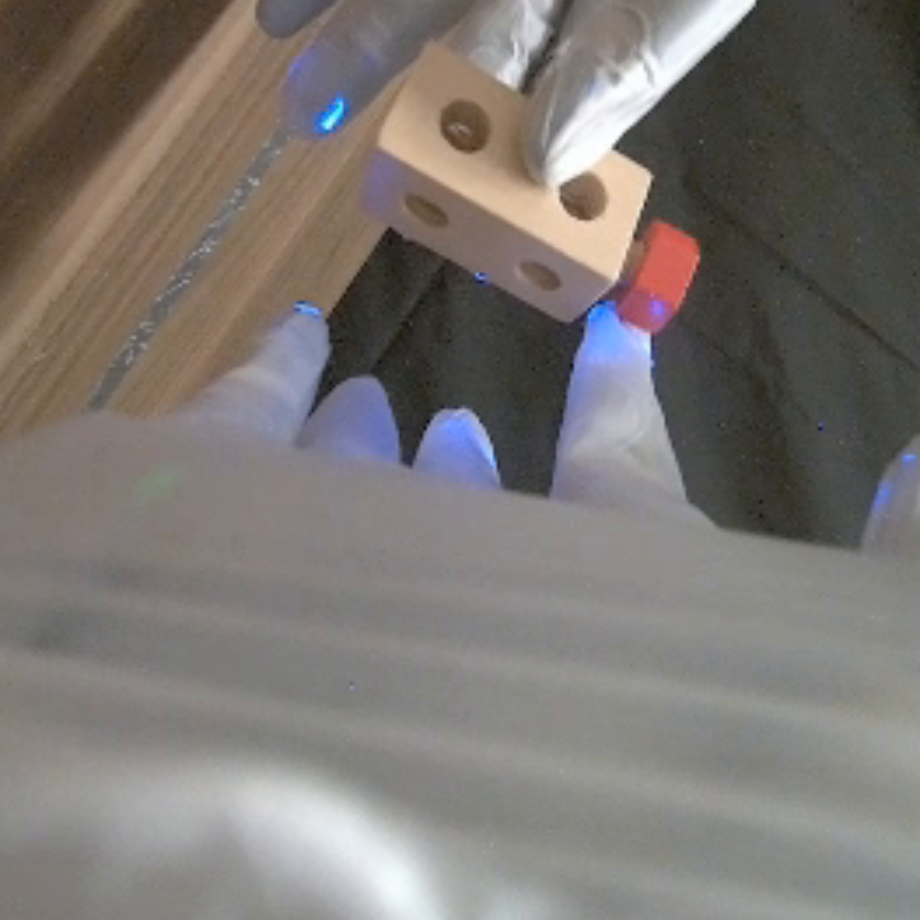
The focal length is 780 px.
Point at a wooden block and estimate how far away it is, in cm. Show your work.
Location: (449, 194)
Edge pixels: (385, 118), (624, 263)
Size in the image = √((624 - 385)² + (263 - 118)²) = 280 px
True size ≈ 6.5 cm
Distance from the camera = focal length · true size / size in the image = 780 · 6.5 / 280 = 18.1 cm
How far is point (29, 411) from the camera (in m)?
0.299
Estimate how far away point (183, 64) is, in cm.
26.5
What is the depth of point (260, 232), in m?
0.400
